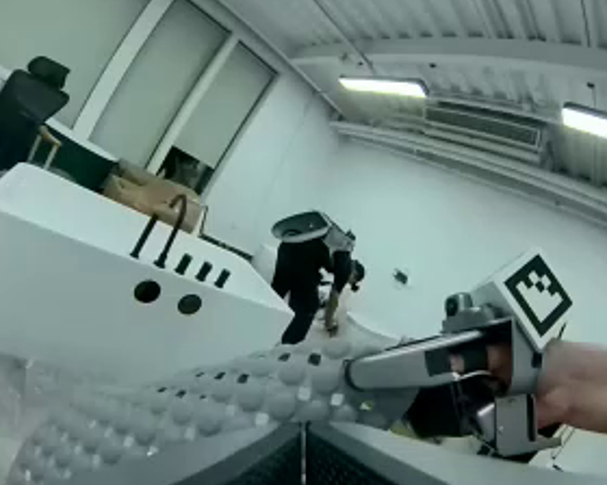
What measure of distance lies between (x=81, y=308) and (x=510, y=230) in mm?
3484

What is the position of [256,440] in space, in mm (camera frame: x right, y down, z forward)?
(-14, 58, 86)

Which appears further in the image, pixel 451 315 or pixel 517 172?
pixel 517 172

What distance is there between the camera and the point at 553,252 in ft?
8.624

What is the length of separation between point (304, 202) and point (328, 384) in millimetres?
4886

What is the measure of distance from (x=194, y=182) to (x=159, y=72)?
1453mm

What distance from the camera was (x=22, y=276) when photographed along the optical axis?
928mm

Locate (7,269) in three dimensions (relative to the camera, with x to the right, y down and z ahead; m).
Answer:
(-1.004, 0.073, 0.890)

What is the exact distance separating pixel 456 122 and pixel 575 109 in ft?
4.749

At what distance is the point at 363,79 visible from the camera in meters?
3.214

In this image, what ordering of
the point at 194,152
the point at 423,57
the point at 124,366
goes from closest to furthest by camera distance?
the point at 124,366, the point at 423,57, the point at 194,152

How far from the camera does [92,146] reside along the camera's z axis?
3.002 m

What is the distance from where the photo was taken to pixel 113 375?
1249mm

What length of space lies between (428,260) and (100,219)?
10.287 ft

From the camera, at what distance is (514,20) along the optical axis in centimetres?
174.5

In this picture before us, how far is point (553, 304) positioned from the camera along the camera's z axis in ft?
0.715

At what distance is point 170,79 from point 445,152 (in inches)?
129.11

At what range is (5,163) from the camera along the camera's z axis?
1.663 meters

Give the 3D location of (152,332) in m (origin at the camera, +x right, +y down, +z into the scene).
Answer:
(-0.642, 0.376, 1.289)

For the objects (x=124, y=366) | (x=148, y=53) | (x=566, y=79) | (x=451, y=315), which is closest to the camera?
(x=451, y=315)

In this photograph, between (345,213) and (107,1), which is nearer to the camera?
(107,1)

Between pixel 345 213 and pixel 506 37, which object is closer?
pixel 506 37

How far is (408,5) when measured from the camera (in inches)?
89.83
